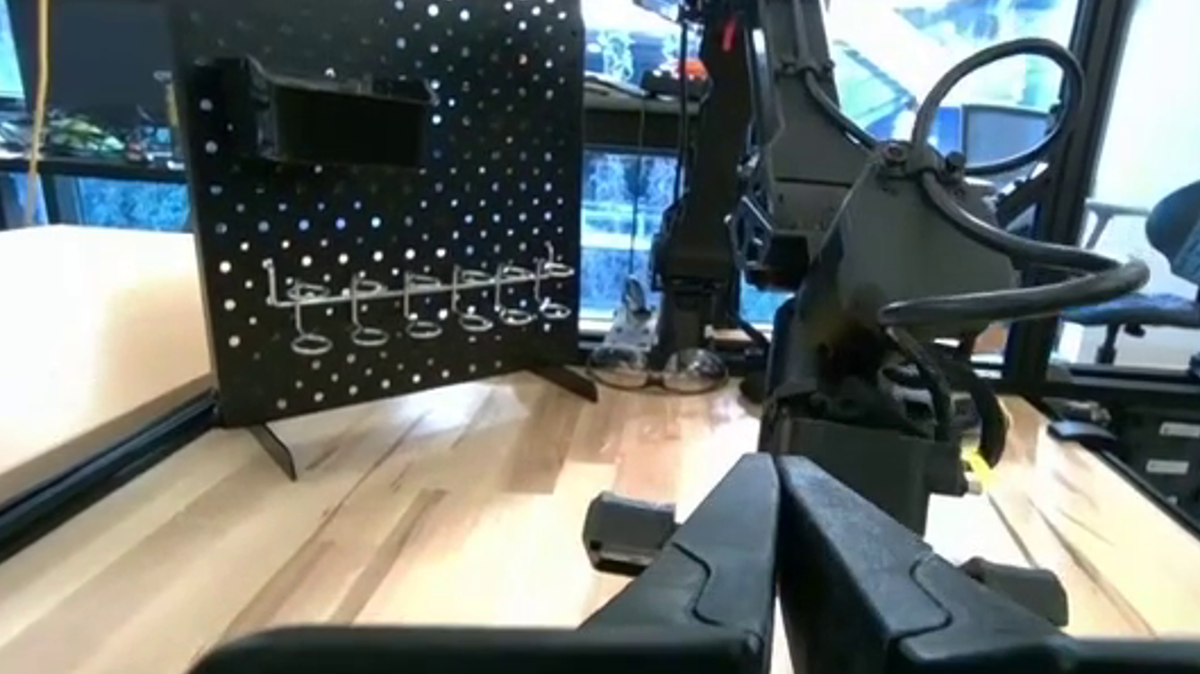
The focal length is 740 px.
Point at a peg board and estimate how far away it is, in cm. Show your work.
Location: (450, 14)
Endpoints: (189, 183), (579, 183)
Apparent size = 579 - 189 = 390 px
Real size ≈ 28.3 cm
Distance from the camera = focal length * real size / apparent size = 740 * 28.3 / 390 = 53.7 cm
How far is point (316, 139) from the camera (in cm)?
38.4
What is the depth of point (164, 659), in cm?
32.7
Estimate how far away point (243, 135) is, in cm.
45.9
